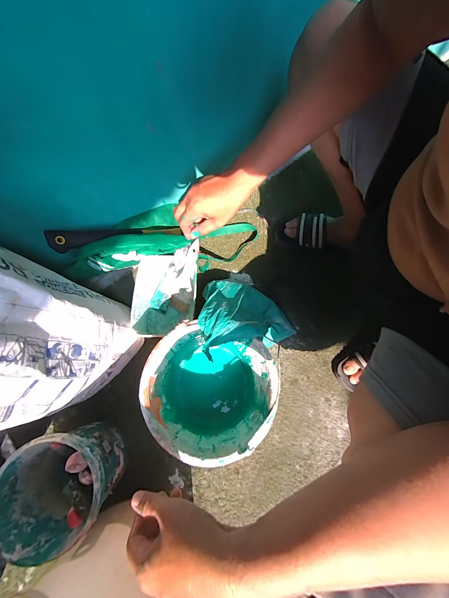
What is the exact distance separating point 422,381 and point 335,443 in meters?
0.355

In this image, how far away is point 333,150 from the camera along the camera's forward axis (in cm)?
45.0

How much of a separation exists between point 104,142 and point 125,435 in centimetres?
61.5

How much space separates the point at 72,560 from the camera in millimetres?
329

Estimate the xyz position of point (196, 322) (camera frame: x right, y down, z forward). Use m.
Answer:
(-0.054, 0.047, 0.442)

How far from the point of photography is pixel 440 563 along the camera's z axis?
16.0 cm

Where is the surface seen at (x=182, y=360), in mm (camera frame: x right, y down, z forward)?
(-100, 148, 538)

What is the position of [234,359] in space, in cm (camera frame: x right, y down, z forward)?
(2.3, 14.6, 54.2)

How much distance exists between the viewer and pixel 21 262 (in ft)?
1.093

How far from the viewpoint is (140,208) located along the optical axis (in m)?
0.536

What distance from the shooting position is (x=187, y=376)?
527 millimetres

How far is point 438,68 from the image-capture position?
0.347 m

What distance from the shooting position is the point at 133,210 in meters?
0.529

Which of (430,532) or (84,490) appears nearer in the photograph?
(430,532)

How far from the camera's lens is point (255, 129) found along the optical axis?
0.609 m

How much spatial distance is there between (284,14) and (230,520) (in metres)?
1.032

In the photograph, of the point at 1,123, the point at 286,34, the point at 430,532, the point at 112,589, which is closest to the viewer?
the point at 430,532

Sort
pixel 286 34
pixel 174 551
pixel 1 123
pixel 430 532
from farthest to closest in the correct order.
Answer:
1. pixel 286 34
2. pixel 1 123
3. pixel 174 551
4. pixel 430 532

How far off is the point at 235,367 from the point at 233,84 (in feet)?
2.172

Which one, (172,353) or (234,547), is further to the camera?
(172,353)

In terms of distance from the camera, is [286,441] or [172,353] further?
[286,441]

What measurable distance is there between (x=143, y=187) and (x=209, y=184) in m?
0.235

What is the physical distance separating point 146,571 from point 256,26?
0.826 meters
